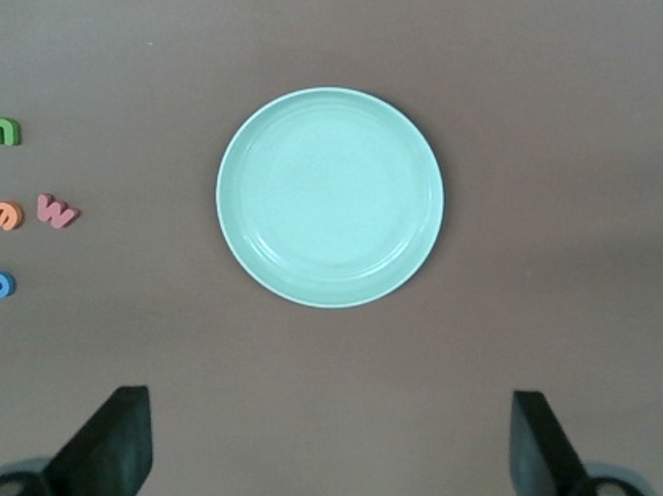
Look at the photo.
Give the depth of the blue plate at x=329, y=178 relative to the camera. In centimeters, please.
It's roughly 55.4 centimeters from the lens.
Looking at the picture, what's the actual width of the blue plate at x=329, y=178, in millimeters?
198 millimeters or so.
